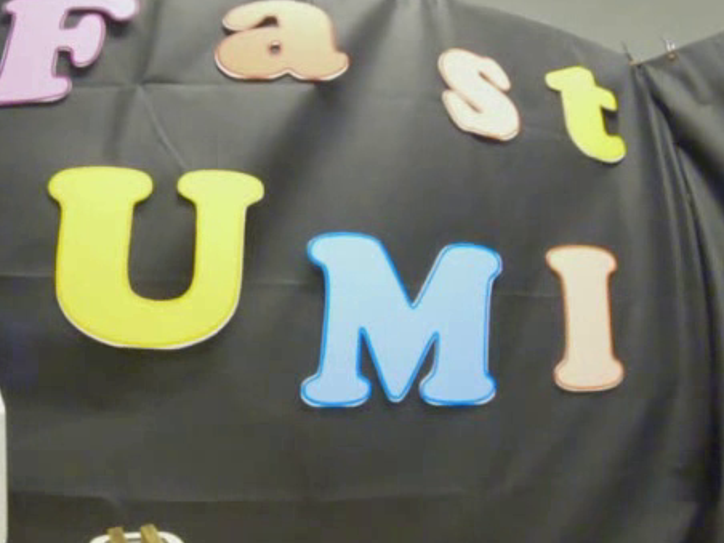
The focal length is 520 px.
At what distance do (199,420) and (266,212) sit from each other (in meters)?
0.412

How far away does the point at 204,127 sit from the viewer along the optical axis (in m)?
0.853

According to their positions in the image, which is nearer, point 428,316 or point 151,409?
point 151,409

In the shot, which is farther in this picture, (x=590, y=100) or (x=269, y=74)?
(x=590, y=100)

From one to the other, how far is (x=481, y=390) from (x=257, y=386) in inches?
16.33

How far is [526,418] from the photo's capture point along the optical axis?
36.99 inches

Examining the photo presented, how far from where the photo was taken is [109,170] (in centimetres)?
78.1

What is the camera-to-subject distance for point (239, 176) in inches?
33.52

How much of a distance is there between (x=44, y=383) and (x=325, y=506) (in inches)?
21.32

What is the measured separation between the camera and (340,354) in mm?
849

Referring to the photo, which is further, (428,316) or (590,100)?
(590,100)

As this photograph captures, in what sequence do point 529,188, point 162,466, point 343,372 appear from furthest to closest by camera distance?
point 529,188, point 343,372, point 162,466

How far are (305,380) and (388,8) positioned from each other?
0.923 meters

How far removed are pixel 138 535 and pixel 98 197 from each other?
24.41 inches

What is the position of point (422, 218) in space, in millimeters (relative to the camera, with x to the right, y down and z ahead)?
(114, -110, 939)

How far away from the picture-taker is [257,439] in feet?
2.558

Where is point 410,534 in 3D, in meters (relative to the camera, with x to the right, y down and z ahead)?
(0.125, 0.533, 0.834)

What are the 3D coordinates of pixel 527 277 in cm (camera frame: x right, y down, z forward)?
(33.5, 0.5, 99.0)

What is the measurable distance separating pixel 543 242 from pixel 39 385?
99.7cm

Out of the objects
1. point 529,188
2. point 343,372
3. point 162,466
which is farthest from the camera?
point 529,188

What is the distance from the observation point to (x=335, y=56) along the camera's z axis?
3.166 ft

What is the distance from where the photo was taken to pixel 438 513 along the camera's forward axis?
855 mm

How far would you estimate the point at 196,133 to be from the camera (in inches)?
33.32
